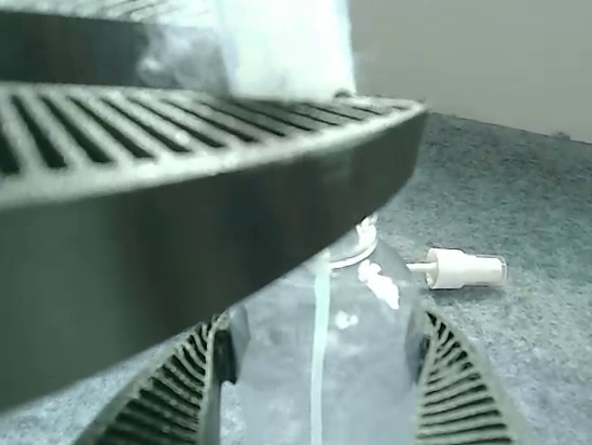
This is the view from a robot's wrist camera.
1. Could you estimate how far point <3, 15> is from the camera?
2.6 in
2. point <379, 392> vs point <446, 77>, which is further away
Point <446, 77>
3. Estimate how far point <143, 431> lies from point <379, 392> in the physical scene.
1.8 in
